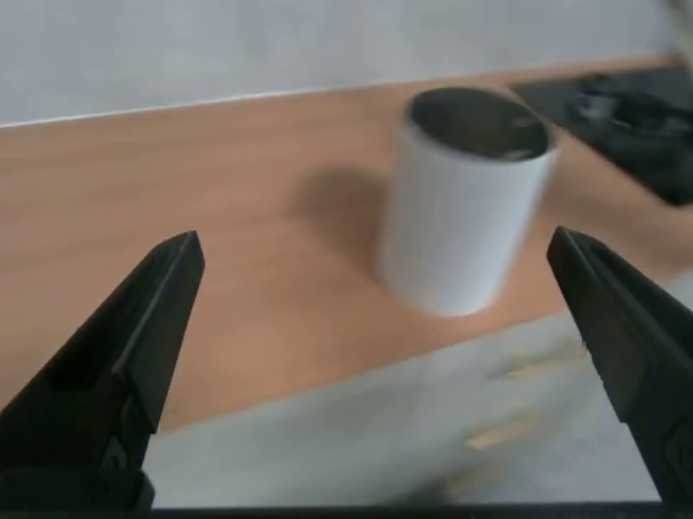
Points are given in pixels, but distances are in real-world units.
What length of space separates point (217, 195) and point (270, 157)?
0.11 metres

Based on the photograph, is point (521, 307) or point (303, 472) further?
point (303, 472)

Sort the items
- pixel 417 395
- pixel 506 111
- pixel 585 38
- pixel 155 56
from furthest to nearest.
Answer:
pixel 585 38
pixel 155 56
pixel 417 395
pixel 506 111

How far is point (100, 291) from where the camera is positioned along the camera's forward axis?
502 mm

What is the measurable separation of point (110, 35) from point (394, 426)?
0.71m

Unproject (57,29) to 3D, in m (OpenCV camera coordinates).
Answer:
(-0.418, -0.333, 0.668)

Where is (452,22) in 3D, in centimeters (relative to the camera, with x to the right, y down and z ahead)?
(20.1, -44.9, 88.2)

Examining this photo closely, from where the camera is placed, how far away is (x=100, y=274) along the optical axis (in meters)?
0.52

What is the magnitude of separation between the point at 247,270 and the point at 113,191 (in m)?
0.24

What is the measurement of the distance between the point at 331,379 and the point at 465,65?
2.524ft

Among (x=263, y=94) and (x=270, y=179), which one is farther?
(x=263, y=94)

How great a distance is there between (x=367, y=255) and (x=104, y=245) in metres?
0.31

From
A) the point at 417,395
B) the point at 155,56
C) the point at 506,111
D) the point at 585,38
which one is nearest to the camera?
the point at 506,111

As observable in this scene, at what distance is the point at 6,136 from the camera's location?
2.262 feet

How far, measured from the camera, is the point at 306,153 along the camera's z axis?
0.71m

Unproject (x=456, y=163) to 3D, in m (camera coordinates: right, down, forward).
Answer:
(0.085, -0.074, 0.361)

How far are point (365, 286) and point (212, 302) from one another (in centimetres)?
16.9

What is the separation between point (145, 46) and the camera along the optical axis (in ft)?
2.38

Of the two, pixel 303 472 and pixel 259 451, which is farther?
pixel 303 472

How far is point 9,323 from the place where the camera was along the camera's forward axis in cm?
46.6

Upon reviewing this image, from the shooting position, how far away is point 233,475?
21.53 inches

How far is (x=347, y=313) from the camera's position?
0.50m

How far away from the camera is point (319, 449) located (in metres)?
0.60
